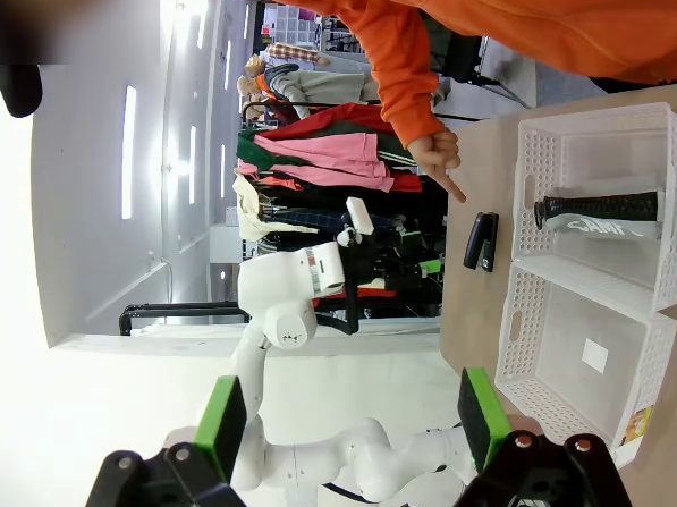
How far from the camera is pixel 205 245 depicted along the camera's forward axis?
18.481 ft

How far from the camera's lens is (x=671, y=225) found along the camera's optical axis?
294 mm

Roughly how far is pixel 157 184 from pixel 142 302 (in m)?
1.29

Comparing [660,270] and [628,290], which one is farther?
[628,290]

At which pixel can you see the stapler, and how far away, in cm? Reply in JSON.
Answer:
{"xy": [481, 242], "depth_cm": 77.3}

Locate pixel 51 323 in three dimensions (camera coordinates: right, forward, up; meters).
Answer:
(-1.592, 1.871, -0.377)

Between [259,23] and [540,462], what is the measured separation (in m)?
6.53

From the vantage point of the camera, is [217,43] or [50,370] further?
[217,43]

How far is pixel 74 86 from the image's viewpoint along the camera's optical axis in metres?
2.08

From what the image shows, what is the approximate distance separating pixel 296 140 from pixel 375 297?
921 millimetres

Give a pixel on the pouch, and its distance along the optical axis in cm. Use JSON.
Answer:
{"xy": [600, 206], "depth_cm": 38.3}

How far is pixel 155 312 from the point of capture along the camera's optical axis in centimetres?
210.6

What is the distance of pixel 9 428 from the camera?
1.74 m

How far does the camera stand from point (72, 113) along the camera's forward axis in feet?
6.85

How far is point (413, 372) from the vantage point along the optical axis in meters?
2.06

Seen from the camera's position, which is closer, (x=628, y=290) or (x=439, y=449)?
(x=628, y=290)

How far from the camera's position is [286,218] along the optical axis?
1944 mm

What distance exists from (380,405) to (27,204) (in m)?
2.13

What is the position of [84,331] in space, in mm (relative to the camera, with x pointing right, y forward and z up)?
(-1625, 2252, -487)
